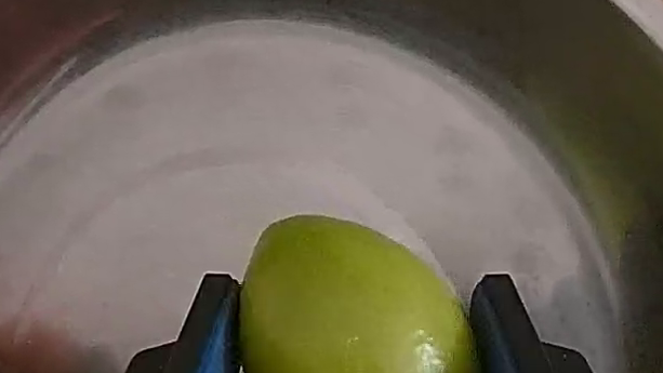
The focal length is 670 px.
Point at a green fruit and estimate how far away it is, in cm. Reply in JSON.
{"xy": [357, 343], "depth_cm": 9.7}
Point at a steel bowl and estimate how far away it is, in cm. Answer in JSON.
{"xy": [220, 45], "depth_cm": 15.6}
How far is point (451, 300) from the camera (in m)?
0.107
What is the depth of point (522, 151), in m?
0.133
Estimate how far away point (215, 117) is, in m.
0.153
